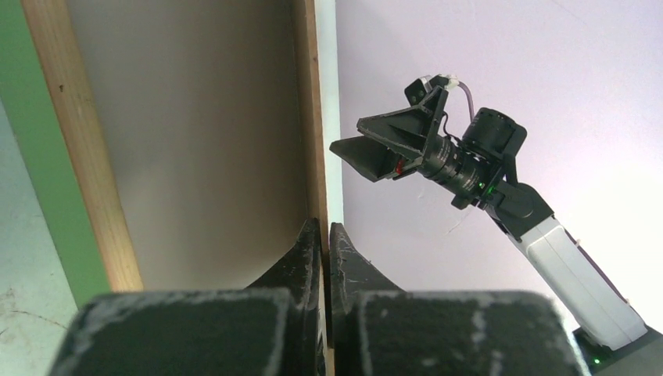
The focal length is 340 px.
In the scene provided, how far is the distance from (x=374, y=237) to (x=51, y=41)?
0.740m

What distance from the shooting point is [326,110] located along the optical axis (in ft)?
1.856

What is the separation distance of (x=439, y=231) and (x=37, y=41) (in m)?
0.754

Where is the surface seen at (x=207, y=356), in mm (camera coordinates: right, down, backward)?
(-11, 15, -30)

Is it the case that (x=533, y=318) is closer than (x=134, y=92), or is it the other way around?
(x=533, y=318)

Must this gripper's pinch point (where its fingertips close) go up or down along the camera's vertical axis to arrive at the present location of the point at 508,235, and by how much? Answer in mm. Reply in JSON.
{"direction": "down", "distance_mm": 44}

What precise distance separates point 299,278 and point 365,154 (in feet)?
1.269

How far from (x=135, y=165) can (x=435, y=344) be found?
151mm

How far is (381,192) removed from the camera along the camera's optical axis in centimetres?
76.5

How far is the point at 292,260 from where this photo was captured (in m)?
0.095

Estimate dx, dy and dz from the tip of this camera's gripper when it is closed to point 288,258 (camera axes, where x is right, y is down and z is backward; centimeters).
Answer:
(-1.1, 0.2, 5.3)

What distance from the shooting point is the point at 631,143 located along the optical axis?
0.628 m

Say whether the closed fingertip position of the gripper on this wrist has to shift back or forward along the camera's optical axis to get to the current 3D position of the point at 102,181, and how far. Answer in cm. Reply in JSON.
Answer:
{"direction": "back", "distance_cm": 2.8}

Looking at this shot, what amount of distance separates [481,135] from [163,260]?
0.405 m

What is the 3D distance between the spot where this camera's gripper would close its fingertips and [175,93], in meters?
0.096

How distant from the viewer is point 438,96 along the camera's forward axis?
406 millimetres

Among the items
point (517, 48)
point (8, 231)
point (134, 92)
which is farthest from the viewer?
point (517, 48)

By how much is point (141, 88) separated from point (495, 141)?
0.415 m

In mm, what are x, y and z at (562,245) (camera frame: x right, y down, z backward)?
(291, 71, -422)

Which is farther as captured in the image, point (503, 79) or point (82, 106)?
point (503, 79)

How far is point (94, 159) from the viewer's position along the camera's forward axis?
0.119 meters

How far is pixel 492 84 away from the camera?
0.652 metres

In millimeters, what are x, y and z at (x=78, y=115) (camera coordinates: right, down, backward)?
(-86, -25, -112)

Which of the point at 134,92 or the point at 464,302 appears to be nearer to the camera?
the point at 464,302

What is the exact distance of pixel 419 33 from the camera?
65.3cm

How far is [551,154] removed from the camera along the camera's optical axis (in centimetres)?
66.4

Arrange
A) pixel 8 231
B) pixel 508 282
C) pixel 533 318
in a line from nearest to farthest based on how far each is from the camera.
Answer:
1. pixel 533 318
2. pixel 8 231
3. pixel 508 282
